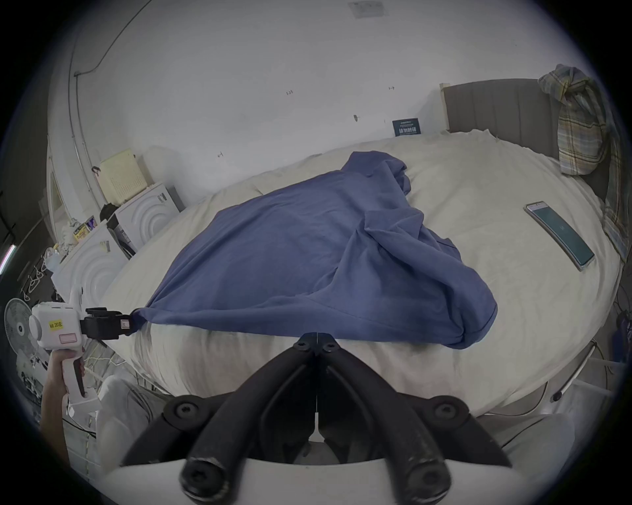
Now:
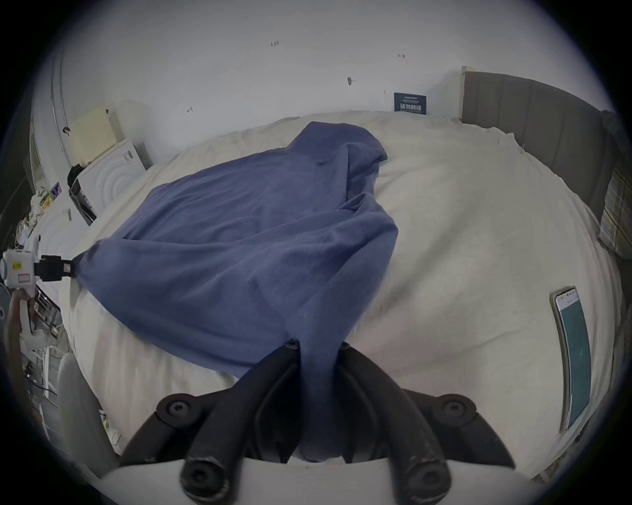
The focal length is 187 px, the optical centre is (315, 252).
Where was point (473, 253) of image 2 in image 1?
[466, 196]
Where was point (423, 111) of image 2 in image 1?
[418, 132]
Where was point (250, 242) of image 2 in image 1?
[352, 212]
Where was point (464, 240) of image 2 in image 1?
[460, 193]
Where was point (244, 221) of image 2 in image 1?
[339, 206]
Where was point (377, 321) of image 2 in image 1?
[432, 223]
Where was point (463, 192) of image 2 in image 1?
[455, 174]
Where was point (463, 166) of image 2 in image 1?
[453, 162]
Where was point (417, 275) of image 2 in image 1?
[442, 207]
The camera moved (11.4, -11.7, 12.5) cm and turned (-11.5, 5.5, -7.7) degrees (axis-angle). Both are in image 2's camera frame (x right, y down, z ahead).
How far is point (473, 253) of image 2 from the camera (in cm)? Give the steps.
Same point in image 1: (466, 196)
Lens distortion: too large to triangulate
Depth by eye ≈ 13.3 cm
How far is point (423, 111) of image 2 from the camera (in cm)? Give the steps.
Same point in image 1: (418, 132)
Lens distortion: too large to triangulate
Depth by eye ≈ 68.7 cm
